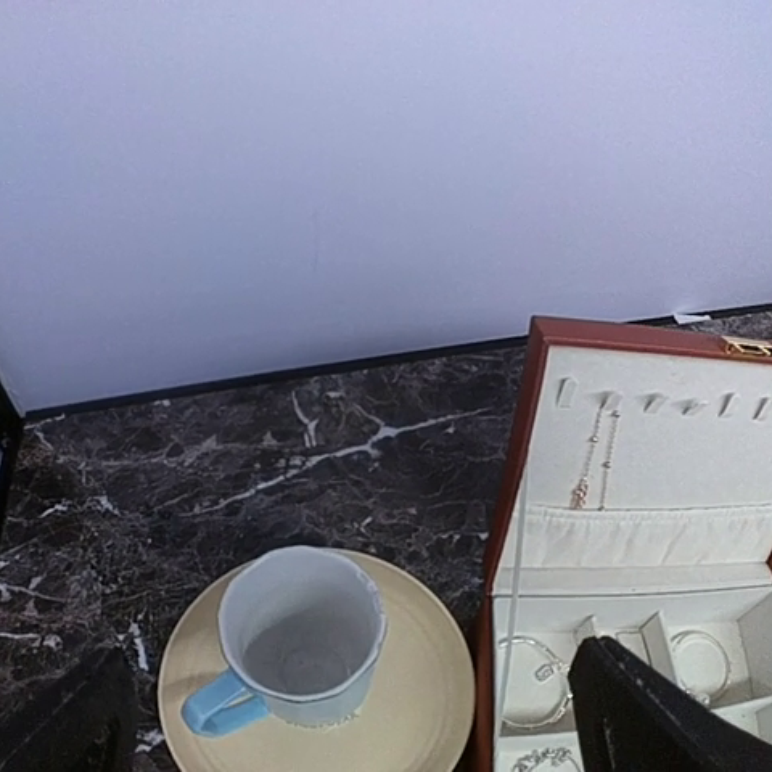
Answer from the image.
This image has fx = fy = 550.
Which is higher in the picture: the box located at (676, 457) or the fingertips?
The box located at (676, 457) is higher in the picture.

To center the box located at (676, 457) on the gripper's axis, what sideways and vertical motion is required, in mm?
It's 190mm to the right and 63mm down.

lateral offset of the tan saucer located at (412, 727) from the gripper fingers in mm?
That's 40mm to the right.

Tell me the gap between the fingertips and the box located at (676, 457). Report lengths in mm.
I estimate 267mm.

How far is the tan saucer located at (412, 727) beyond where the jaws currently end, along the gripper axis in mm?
The tan saucer located at (412, 727): 125mm.

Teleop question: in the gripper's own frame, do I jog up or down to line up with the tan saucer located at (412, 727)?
Shift down.

